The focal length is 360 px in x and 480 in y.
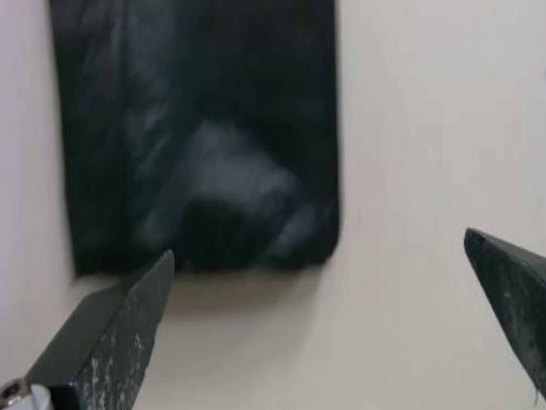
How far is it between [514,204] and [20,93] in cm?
64.6

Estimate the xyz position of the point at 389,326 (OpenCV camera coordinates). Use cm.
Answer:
(16.5, 12.9, 49.6)

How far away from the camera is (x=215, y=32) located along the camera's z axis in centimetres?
40.2

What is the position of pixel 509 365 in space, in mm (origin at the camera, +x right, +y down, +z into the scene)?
(349, 178, 503)

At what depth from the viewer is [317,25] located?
403 millimetres

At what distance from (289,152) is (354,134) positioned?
9.5 cm

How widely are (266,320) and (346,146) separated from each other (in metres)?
0.208

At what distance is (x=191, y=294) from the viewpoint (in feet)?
1.611

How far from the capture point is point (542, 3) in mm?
429

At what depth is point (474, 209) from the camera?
0.469m

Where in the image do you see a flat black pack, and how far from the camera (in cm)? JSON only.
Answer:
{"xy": [196, 110], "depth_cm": 40.9}

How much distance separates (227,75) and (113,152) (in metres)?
0.142

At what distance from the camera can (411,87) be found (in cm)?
44.8

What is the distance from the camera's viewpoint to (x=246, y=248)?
41.2cm

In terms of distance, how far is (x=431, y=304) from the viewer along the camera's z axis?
19.30 inches
